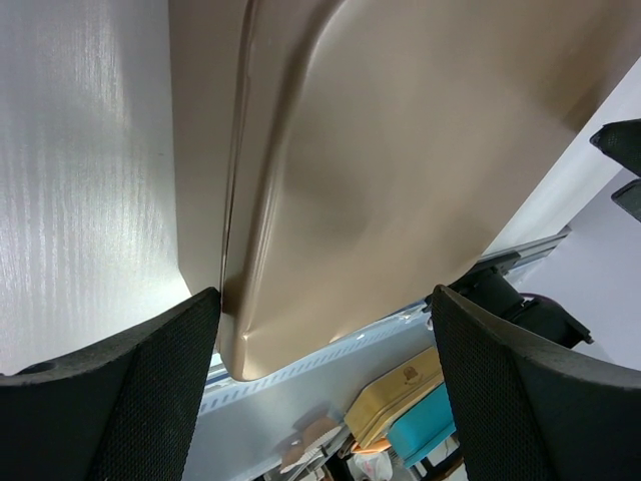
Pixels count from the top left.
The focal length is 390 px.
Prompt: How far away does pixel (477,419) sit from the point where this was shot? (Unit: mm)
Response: ~105 millimetres

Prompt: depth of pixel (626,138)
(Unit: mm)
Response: ~204 millimetres

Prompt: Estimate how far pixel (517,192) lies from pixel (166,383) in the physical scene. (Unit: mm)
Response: ~190 millimetres

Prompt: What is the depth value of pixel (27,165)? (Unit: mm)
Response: ~129 millimetres

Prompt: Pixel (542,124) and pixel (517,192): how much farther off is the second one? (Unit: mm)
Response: ~43 millimetres

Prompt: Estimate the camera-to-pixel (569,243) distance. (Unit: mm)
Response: ~733 millimetres

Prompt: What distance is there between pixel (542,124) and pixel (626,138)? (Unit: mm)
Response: ~76 millimetres

